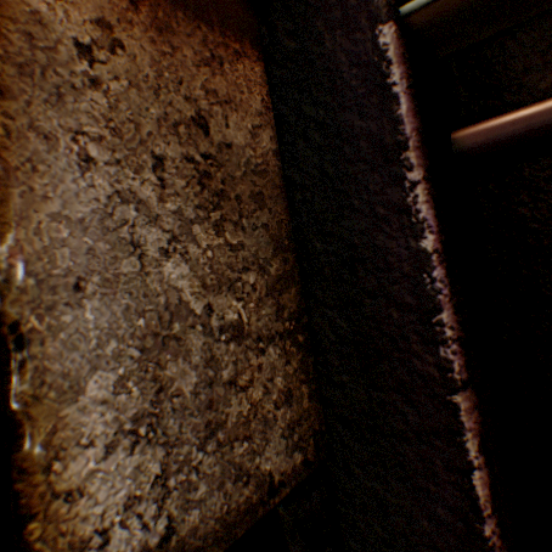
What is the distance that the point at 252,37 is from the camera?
85 cm

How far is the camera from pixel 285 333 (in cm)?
80

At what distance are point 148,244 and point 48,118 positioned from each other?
0.20 meters

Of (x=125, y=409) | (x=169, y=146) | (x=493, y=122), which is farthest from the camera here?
(x=493, y=122)

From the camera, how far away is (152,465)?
0.56 meters

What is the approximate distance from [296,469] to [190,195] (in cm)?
54

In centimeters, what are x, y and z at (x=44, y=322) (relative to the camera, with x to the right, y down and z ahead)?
(-26, 5, 48)

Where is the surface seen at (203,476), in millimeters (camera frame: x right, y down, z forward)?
(-103, 291, 614)

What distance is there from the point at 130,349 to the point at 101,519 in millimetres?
193

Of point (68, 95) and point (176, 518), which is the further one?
point (176, 518)

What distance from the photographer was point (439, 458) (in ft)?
2.30

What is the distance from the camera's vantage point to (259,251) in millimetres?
774

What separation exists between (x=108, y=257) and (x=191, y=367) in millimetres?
204

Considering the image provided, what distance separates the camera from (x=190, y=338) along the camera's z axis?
63 cm

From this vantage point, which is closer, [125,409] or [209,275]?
[125,409]

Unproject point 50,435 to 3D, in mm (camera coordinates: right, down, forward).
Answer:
(-245, 173, 473)

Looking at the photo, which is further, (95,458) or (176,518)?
(176,518)

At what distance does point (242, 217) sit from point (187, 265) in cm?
16

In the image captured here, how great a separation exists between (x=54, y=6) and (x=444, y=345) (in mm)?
784

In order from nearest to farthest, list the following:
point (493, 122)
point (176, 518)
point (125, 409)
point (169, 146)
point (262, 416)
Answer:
point (125, 409)
point (176, 518)
point (169, 146)
point (262, 416)
point (493, 122)

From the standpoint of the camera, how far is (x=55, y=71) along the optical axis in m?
0.52

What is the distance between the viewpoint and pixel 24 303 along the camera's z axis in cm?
47

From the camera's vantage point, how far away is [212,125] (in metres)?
0.72
